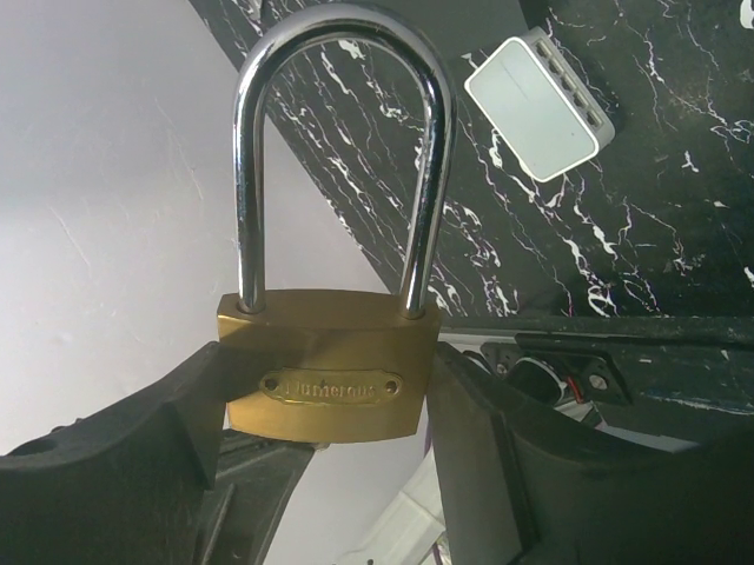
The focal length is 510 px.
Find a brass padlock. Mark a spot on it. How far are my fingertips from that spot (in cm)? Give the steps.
Where the fingertips would meet: pixel (309, 348), depth: about 14.9 cm
Brass padlock: pixel (344, 340), depth: about 12.8 cm
Ahead = object depth - fingertip depth = 12.8 - 14.9 = -2.1 cm
Right of the fingertips: about 1.0 cm
Down from the fingertips: about -0.4 cm
Total distance = sqrt(ahead^2 + right^2 + down^2) = sqrt((-2.1)^2 + 1.0^2 + (-0.4)^2) = 2.4 cm
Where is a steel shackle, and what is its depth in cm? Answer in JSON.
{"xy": [389, 34], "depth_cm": 9.4}
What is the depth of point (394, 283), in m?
0.788
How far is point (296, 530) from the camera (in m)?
0.813
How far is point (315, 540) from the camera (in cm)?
82.6
